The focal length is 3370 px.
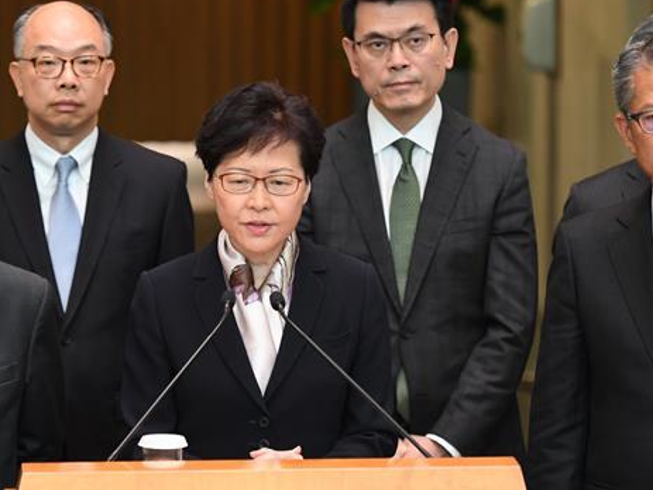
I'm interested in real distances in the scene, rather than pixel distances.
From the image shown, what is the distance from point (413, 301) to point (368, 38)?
589mm

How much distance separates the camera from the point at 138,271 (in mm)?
7489

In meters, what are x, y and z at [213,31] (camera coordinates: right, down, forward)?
(-0.97, -1.83, 29.03)

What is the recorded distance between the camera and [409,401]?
7149mm

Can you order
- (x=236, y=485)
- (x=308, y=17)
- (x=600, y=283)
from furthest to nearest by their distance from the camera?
(x=308, y=17) → (x=600, y=283) → (x=236, y=485)

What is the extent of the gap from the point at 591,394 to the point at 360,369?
1.53 ft

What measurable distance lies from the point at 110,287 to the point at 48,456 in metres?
1.32

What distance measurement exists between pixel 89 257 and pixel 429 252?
0.77 meters

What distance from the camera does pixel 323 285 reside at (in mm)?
6293

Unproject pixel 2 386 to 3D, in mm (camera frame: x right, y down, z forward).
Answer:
(-573, 249, 5939)

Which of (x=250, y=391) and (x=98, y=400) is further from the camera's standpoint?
(x=98, y=400)

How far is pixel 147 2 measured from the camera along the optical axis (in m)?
29.0

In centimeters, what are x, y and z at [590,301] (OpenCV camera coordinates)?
(47, 10, 605)

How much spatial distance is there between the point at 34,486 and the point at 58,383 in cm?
149

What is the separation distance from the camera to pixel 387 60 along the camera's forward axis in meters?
7.27

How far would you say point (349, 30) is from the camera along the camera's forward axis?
746 cm

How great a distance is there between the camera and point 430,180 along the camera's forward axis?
287 inches

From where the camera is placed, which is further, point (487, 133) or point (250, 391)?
point (487, 133)

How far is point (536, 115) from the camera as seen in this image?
18.5 m

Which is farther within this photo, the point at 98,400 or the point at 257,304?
the point at 98,400

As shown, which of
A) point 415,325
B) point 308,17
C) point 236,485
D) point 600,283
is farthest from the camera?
point 308,17

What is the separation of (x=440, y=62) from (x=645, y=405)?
5.32 ft

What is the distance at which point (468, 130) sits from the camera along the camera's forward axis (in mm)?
7407
